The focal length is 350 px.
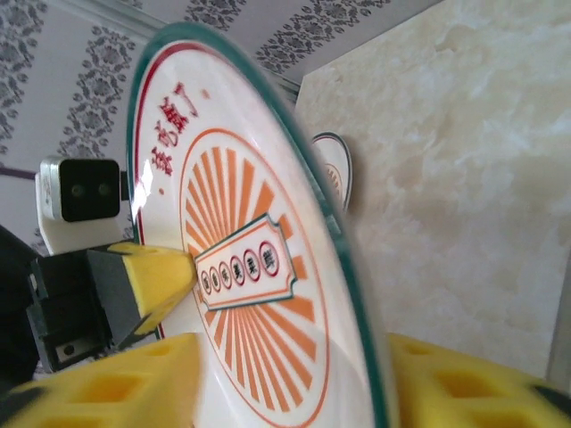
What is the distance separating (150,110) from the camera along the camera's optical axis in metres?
0.160

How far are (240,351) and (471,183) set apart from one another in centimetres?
24.8

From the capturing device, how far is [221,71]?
0.098m

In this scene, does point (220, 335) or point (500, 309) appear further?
point (500, 309)

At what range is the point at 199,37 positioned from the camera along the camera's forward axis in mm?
98

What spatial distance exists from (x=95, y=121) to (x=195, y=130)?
56.8cm

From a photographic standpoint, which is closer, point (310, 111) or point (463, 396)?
point (463, 396)

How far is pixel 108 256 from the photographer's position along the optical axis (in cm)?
19.6

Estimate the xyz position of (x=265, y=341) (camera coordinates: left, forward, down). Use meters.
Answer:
(0.007, 0.125, 0.044)

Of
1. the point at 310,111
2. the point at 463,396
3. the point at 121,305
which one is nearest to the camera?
the point at 463,396

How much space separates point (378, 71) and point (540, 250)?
314 millimetres

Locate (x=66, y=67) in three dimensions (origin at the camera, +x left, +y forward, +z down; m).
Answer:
(0.365, 0.578, -0.251)

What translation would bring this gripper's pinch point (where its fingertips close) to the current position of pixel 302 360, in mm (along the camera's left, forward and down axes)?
(-5, 11, 7)

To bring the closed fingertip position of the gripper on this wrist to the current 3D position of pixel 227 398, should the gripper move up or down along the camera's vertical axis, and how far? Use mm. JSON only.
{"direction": "down", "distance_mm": 51}

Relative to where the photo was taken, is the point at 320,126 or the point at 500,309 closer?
the point at 500,309

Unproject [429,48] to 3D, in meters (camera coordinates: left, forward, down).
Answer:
(-0.159, 0.385, -0.187)

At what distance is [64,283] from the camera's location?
206 millimetres

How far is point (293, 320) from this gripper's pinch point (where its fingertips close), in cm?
1.3

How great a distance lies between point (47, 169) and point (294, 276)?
0.210 metres

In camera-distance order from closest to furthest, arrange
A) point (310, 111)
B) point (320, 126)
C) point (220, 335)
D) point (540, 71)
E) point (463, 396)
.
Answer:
point (463, 396) < point (220, 335) < point (540, 71) < point (320, 126) < point (310, 111)

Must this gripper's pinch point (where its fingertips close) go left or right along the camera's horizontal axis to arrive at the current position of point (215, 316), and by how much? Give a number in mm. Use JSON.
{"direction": "left", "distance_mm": 34}

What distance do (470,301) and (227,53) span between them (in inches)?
10.56

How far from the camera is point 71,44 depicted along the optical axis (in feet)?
1.896

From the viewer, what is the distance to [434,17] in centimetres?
38.9

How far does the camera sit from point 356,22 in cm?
47.0

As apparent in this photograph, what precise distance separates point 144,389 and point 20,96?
67.6cm

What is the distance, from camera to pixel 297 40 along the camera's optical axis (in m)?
0.555
